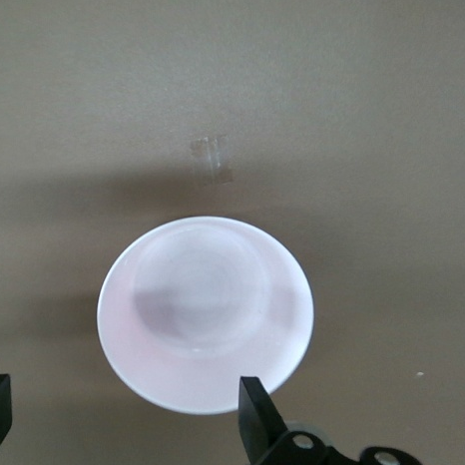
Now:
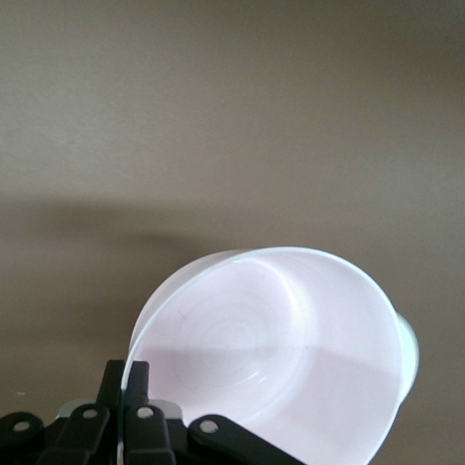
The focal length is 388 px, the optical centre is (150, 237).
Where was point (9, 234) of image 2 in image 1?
[411, 174]
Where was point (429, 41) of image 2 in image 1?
out of view
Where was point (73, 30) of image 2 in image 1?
out of view
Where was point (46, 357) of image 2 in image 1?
[448, 325]
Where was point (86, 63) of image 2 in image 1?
out of view
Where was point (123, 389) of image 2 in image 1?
on the gripper
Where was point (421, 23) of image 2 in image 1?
out of view
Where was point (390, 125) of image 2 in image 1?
out of view
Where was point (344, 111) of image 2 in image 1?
out of view
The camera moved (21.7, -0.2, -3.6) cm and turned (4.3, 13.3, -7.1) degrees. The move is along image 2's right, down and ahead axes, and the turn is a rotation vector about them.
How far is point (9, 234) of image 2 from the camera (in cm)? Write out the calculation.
Match in image 1: (411, 174)
Lens distortion: small
With the camera's turn undone = (411, 174) rotated by (-4.3, -13.3, 7.1) degrees = (298, 233)
Shift in x = 298 − 9 = 289 px
Pixels from centre = 298 − 150 = 148 px
Depth = (focal length × move right − pixels from centre × move ahead) / shift = (388 × 21.7 − 148 × (-3.6)) / 289 = (8419.6 − (-532.8)) / 289 = 8952.4 / 289 = 31.0 cm
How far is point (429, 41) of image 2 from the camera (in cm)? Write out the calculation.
Match in image 1: out of view, so can't triangulate
Estimated depth ≈ 33.8 cm
